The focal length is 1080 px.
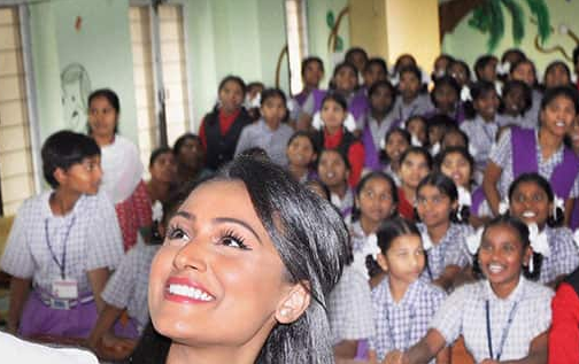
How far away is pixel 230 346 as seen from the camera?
126cm

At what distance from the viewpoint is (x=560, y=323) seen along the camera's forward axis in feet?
11.4

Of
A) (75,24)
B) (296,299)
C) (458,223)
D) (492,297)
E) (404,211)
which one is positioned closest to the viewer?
(296,299)

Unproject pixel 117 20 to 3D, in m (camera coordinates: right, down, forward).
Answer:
(-1.19, -1.13, 7.47)

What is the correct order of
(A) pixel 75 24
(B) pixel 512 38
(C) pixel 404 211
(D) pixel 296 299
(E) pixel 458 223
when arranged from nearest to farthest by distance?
(D) pixel 296 299 → (E) pixel 458 223 → (C) pixel 404 211 → (A) pixel 75 24 → (B) pixel 512 38

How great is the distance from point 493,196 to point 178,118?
11.3 ft

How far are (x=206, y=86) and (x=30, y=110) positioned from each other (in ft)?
7.34

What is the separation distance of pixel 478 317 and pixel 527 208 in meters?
1.13

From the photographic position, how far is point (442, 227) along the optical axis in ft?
15.6

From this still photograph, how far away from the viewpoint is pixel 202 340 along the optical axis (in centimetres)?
120

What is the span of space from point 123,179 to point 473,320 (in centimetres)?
283

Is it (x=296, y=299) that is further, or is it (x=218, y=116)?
(x=218, y=116)

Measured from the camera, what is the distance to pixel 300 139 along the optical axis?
20.7 feet

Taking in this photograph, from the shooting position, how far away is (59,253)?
4200 millimetres

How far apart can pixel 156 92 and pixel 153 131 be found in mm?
304

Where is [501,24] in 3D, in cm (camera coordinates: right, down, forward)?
(257, -191, 1333)

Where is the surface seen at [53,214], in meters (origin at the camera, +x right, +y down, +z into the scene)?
(-0.94, 0.13, 4.25)

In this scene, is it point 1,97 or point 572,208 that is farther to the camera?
point 1,97

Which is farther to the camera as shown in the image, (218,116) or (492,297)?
(218,116)

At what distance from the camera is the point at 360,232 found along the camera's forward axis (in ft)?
16.3

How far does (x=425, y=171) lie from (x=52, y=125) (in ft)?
8.62

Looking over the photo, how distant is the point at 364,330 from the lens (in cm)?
402

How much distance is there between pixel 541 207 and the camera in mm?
4770
